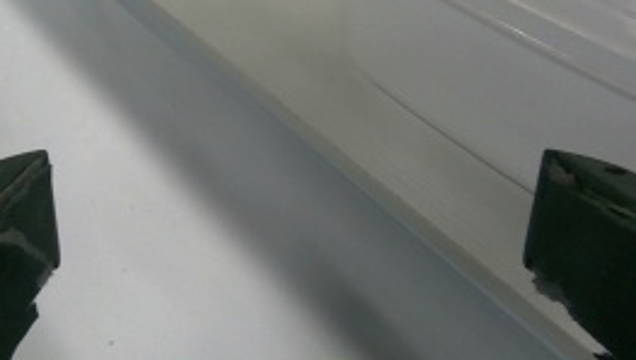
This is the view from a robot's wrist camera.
(1) How far off is the translucent white plastic container @ x=581, y=35 from whoever took this picture?
Solution: Depth: 12.2 cm.
(2) What is the distance between the surface at x=477, y=163 and the translucent white plastic container @ x=581, y=35, measured point to point?
Solution: They're about 6.2 cm apart.
(3) Please estimate how far the surface at x=221, y=180 lies from the surface at x=119, y=148.
Solution: roughly 4.2 cm
(4) What is the depth value of the surface at x=119, y=148?
Solution: Roughly 19.2 cm.
(5) What's the camera's distance to the surface at x=22, y=182?
Solution: Approximately 7.5 cm.
(6) Depth to the surface at x=608, y=93, please.
Solution: 12.7 cm.
(7) nearer the camera? the surface at x=477, y=163 or the surface at x=269, y=37
Solution: Going with the surface at x=477, y=163.
